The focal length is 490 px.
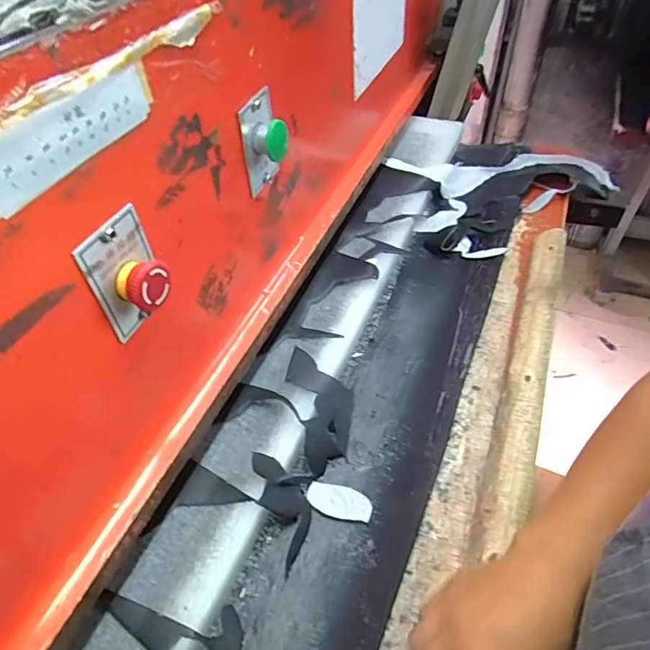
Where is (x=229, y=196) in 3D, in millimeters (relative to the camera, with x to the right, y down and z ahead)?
(-90, -122, 466)

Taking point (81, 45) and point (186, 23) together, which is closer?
point (81, 45)

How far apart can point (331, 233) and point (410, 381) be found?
9.49 inches

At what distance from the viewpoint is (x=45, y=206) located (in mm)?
288

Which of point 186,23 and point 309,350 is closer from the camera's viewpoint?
point 186,23

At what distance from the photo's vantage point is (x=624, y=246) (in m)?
1.945

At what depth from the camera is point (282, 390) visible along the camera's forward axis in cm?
56.1

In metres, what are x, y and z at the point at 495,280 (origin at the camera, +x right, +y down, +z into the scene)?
(0.235, -0.061, 0.680)

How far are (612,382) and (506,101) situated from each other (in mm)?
1125

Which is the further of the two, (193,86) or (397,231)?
(397,231)

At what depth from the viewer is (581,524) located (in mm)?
354

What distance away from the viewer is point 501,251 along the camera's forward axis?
71.0cm

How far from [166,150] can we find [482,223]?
538 mm

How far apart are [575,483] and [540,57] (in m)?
1.858

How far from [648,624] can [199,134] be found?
16.76 inches

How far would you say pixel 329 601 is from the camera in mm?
441

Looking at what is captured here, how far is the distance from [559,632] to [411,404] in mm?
276

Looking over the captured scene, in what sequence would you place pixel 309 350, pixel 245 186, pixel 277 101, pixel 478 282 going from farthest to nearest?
pixel 277 101, pixel 478 282, pixel 309 350, pixel 245 186

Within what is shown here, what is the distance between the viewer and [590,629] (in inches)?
10.59

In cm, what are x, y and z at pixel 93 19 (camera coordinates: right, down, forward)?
(-13.4, -17.7, 28.5)

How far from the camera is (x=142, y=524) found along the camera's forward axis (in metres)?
0.427

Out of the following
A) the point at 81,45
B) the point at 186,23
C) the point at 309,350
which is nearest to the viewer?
the point at 81,45

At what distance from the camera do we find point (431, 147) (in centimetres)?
92.3
